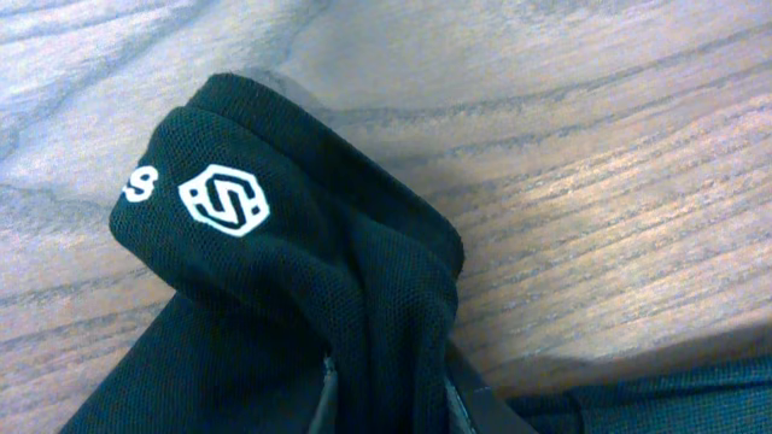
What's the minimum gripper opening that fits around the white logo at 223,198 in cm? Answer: About 1.8 cm.
